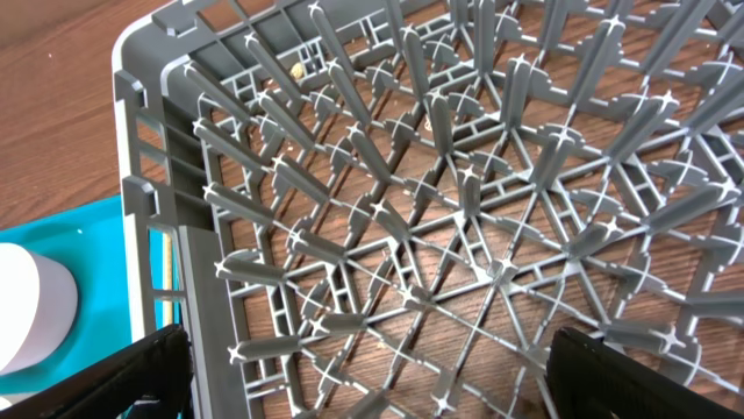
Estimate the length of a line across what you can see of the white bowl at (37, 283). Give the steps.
True span ≈ 9.4 cm
Opposite edges: (38, 255), (38, 362)
Apparent span = 362 - 255 = 107 px
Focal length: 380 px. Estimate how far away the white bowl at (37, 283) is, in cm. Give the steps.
Distance from the camera = focal length * true span / apparent span = 380 * 9.4 / 107 = 33.4 cm
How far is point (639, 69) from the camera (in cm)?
27.4
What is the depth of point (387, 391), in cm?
27.2
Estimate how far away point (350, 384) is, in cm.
26.1
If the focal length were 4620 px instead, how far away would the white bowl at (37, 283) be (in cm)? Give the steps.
Distance from the camera = focal length * true span / apparent span = 4620 * 9.4 / 107 = 405.9 cm
